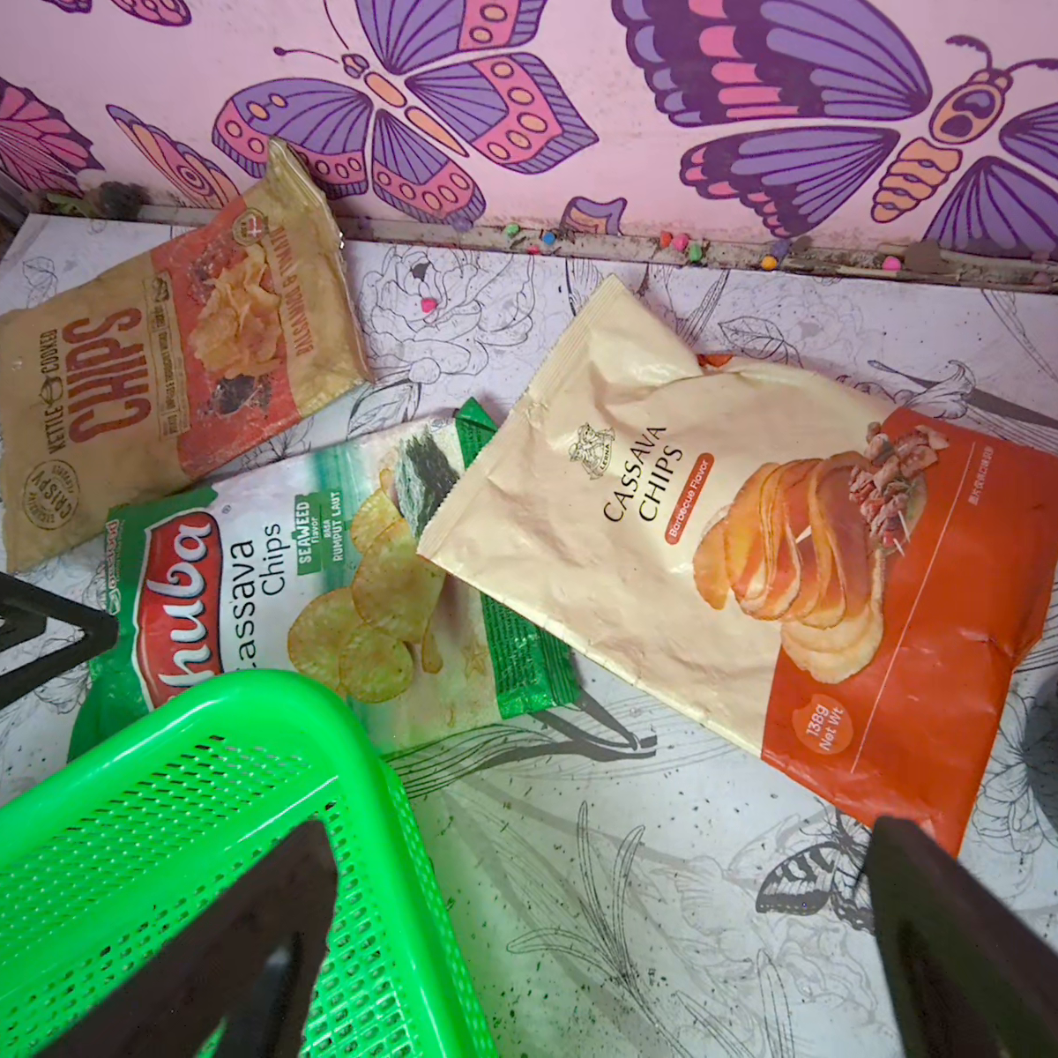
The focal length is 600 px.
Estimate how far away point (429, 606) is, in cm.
35.3
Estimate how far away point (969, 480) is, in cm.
28.7
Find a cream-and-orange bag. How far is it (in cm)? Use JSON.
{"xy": [779, 545], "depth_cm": 30.6}
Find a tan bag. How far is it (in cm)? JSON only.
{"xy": [174, 361], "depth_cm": 43.3}
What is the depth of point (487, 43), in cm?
32.8
